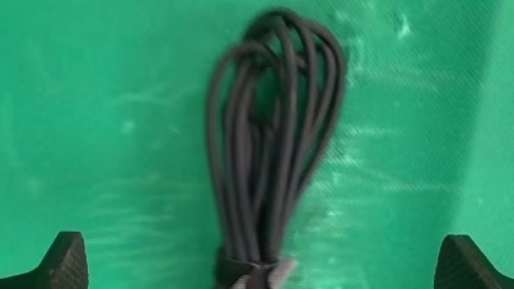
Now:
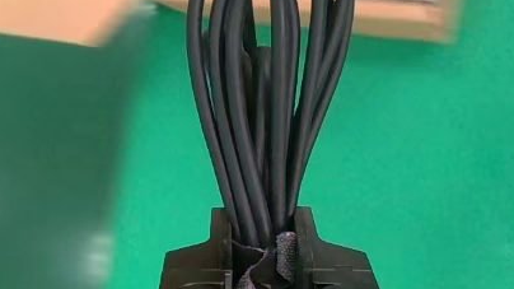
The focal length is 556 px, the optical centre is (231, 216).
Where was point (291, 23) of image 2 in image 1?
moved
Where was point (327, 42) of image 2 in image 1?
moved
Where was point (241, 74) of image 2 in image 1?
moved
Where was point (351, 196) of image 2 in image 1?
out of view
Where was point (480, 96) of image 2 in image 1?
out of view
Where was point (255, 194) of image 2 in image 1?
moved
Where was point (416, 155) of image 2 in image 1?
out of view
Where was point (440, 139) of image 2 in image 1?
out of view
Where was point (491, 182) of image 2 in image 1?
out of view
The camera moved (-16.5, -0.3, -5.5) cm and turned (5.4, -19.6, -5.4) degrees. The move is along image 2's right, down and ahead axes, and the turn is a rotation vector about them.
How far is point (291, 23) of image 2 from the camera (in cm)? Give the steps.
Same point in image 1: it moved, so can't triangulate
Depth by eye: about 14.0 cm
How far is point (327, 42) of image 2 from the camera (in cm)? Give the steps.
Same point in image 1: it moved, so can't triangulate
Depth by eye: about 14.3 cm
